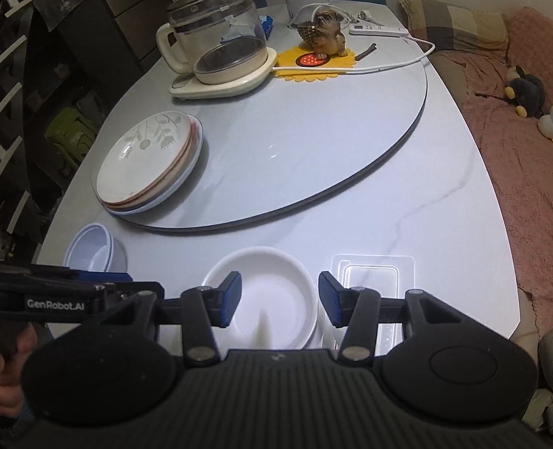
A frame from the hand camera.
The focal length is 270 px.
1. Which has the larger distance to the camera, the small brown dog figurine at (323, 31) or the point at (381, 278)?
That would be the small brown dog figurine at (323, 31).
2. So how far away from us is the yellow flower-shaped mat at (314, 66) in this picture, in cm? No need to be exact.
44 centimetres or so.
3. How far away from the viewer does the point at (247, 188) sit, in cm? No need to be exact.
About 33 centimetres from the camera.
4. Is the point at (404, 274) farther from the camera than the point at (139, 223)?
Nope.
